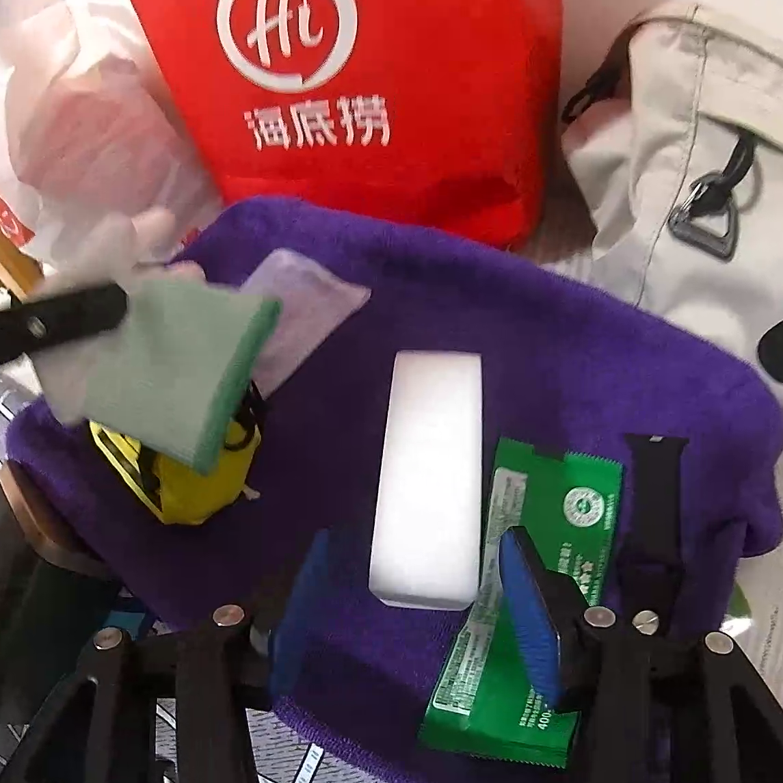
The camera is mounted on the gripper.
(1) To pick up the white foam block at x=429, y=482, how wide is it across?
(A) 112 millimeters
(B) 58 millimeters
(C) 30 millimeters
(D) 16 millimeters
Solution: C
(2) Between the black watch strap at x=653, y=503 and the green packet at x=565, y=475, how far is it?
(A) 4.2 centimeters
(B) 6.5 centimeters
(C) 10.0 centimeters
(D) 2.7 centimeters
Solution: A
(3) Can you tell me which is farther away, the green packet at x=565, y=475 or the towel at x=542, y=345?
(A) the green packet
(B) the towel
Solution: B
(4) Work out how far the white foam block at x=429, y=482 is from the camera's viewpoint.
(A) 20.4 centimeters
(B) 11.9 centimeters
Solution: B
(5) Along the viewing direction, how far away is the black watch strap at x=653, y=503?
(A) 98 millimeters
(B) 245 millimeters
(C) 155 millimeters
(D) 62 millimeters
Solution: C
